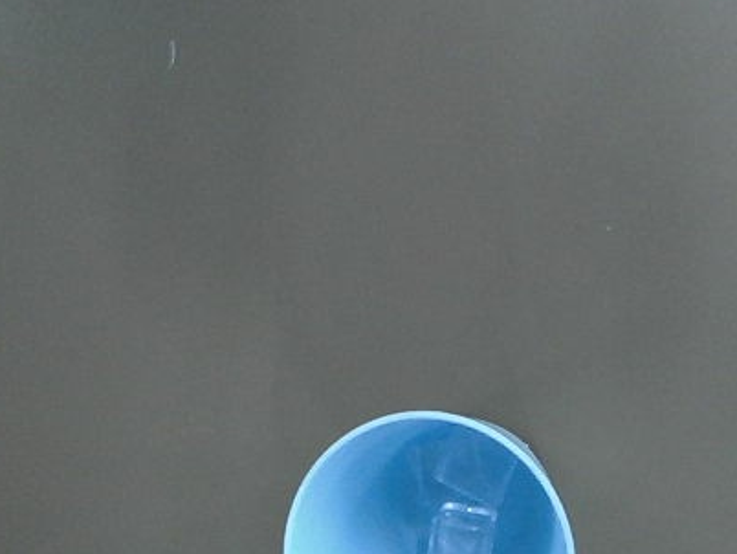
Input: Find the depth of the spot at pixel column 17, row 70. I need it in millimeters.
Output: About 361 millimeters.
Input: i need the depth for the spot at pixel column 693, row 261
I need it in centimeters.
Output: It's roughly 28.7 centimeters from the lens.
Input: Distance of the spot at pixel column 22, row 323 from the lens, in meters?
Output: Somewhere near 0.353 meters.
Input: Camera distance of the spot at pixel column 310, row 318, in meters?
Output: 0.322 meters from the camera.
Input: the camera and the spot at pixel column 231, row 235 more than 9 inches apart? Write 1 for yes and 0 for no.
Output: 1
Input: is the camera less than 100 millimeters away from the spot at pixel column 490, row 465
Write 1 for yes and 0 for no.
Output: 0
